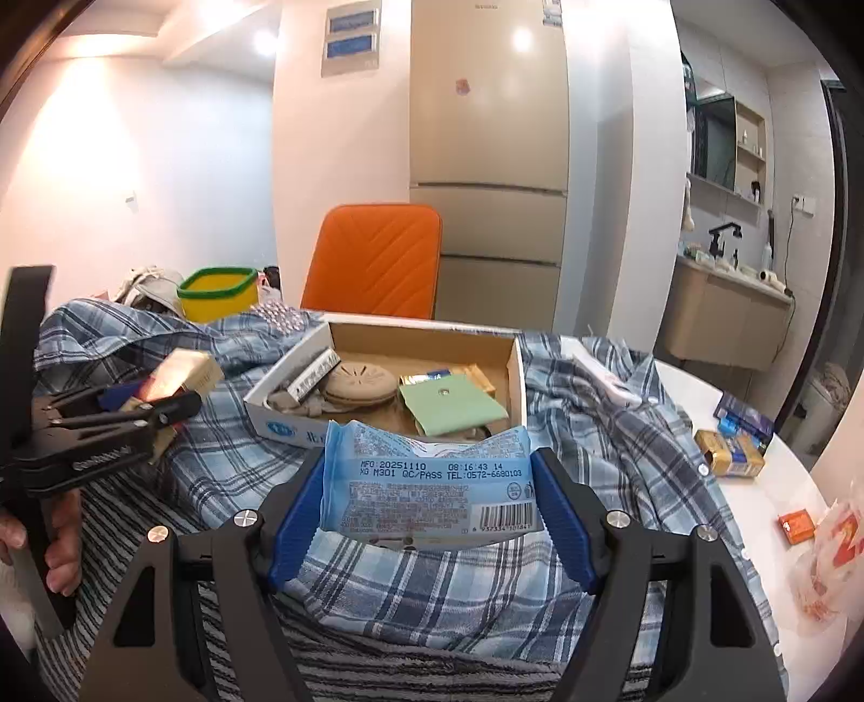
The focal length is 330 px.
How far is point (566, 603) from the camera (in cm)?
14.6
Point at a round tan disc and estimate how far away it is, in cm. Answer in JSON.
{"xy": [359, 384], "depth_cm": 31.5}
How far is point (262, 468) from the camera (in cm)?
24.6
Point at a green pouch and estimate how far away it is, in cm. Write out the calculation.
Position in the image: (451, 408)
Opposite edges: (411, 412), (490, 396)
Span in pixels = sqrt((490 - 411)^2 + (412 - 396)^2) = 81 px
Real span ≈ 7.0 cm
Distance = focal length * real span / span in pixels = 330 * 7.0 / 81 = 28.5 cm
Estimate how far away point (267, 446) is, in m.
0.27
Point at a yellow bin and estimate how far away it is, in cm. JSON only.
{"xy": [219, 295], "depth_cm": 41.8}
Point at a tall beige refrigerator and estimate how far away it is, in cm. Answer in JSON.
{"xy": [489, 157], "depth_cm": 89.3}
